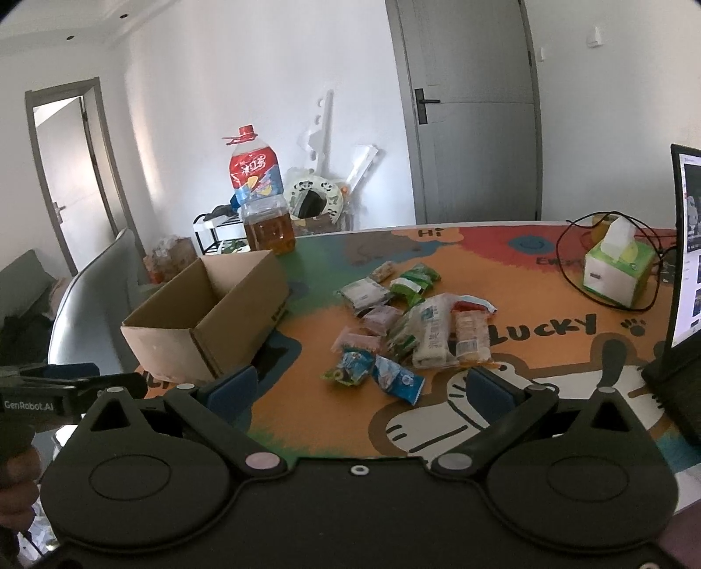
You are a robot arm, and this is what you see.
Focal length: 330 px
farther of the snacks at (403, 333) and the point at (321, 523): The snacks at (403, 333).
